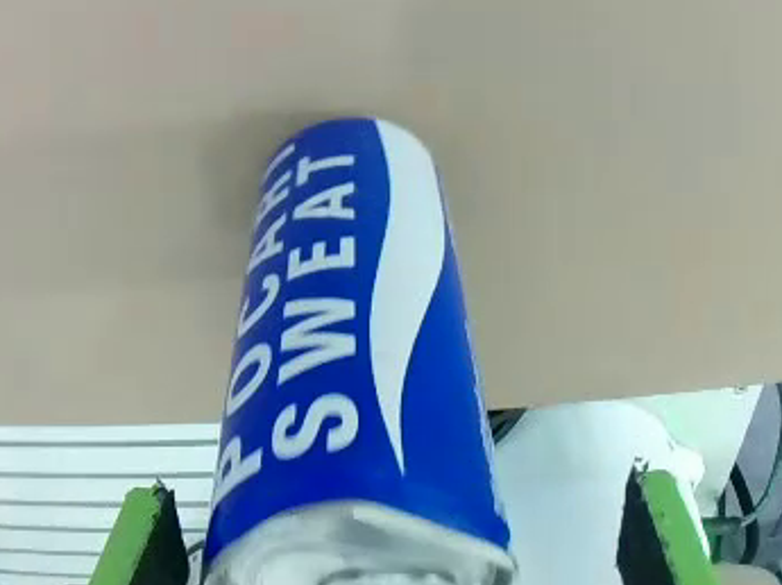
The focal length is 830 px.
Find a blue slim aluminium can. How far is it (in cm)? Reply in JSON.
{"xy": [359, 529], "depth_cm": 11.2}
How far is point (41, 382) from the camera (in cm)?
25.7
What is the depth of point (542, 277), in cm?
24.4
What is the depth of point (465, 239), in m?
0.234
